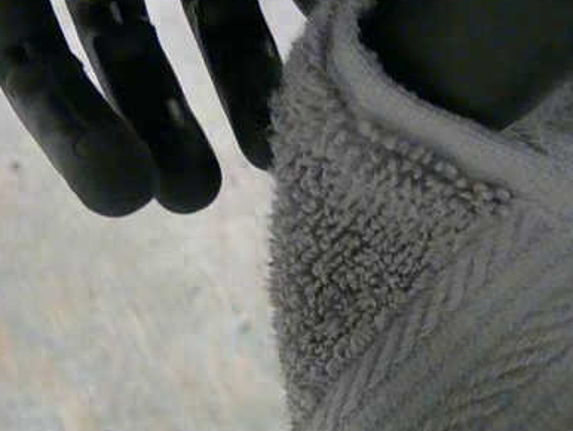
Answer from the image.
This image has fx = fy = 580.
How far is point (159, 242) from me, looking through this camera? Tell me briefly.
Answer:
Point (159, 242) lies at roughly 57.9 centimetres from the camera.
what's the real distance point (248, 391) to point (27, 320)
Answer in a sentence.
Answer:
Taking depth into account, point (248, 391) and point (27, 320) are 21.8 centimetres apart.
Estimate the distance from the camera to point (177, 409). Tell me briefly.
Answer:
In camera coordinates, point (177, 409) has a depth of 52.7 centimetres.
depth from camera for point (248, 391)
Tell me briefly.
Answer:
The distance between the lens and point (248, 391) is 53.8 centimetres.
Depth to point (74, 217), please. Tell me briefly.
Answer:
The photo places point (74, 217) at a depth of 58.0 centimetres.
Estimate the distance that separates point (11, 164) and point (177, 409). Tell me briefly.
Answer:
Straight-line distance, point (11, 164) to point (177, 409): 30.1 centimetres.
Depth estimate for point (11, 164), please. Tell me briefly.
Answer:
Measured from the camera, point (11, 164) is 59.3 centimetres away.
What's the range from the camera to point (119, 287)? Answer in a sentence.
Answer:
Relative to the camera, point (119, 287) sits at a depth of 56.0 centimetres.
